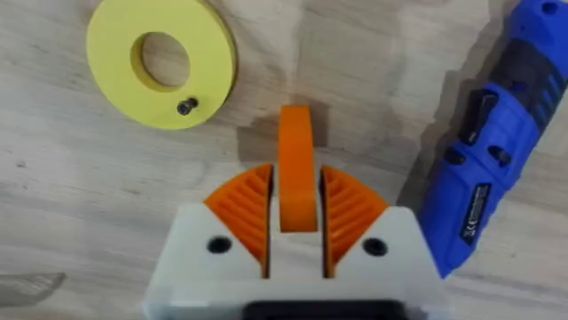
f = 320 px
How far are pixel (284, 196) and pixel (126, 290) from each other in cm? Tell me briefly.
Best guess: 22.6 centimetres.
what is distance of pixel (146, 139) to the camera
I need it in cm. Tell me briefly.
24.2 centimetres.
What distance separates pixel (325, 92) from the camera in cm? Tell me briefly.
The depth is 22.7 centimetres.
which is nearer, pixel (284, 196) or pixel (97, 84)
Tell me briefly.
Pixel (284, 196) is the nearer one.
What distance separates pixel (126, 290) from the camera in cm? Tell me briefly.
Its depth is about 31.6 centimetres.
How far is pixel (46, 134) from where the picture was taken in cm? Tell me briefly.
Approximately 24.0 centimetres.
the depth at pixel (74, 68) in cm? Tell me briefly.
21.8 centimetres or so.
